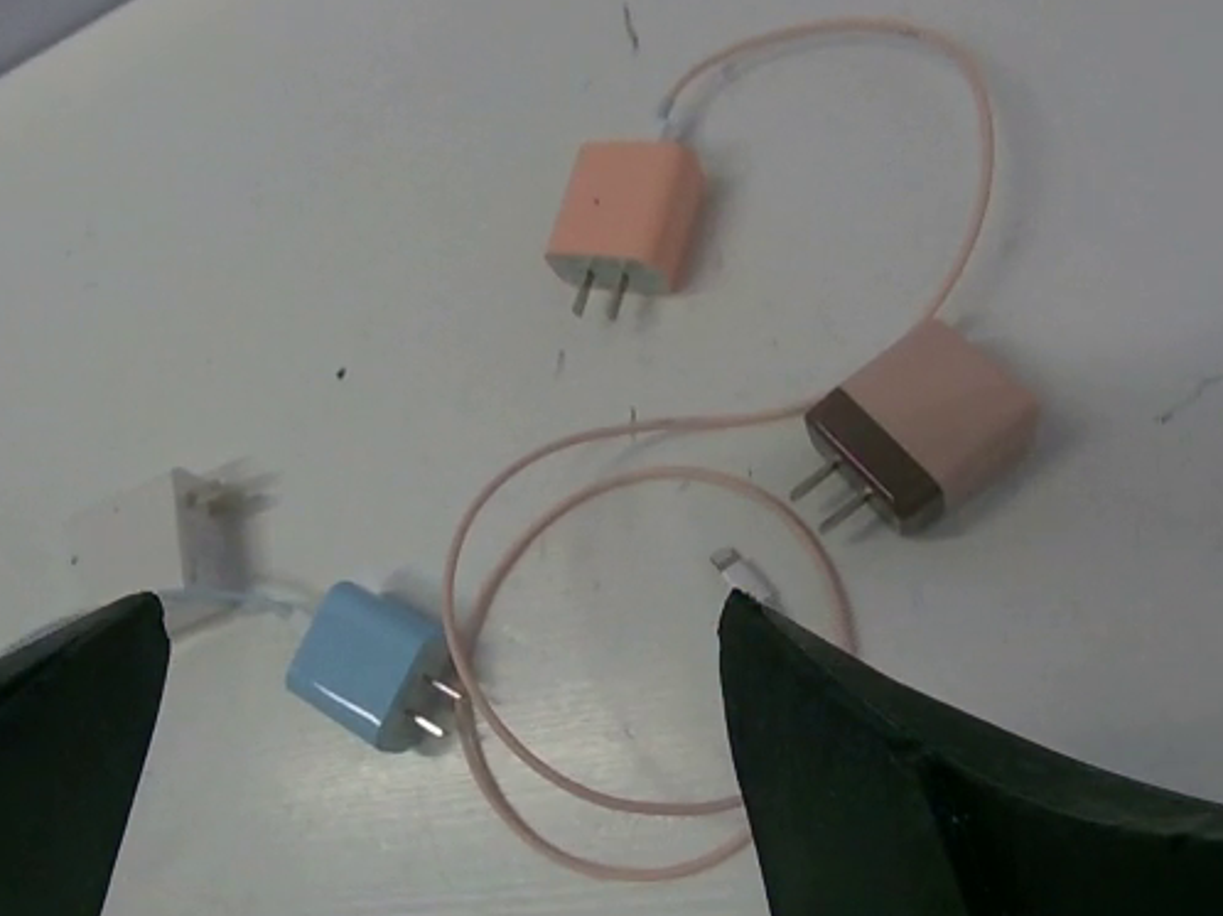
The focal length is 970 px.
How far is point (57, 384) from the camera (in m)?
0.46
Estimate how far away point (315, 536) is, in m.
0.36
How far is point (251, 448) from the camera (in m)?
0.39
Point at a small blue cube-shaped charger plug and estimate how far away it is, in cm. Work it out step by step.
Pixel: (374, 666)
Opposite edges: (305, 631), (441, 699)
Apparent size = sqrt((441 - 305)^2 + (699 - 631)^2) = 152 px
Real size: about 5.0 cm
Depth = focal length * real size / apparent size = 970 * 5.0 / 152 = 31.9 cm
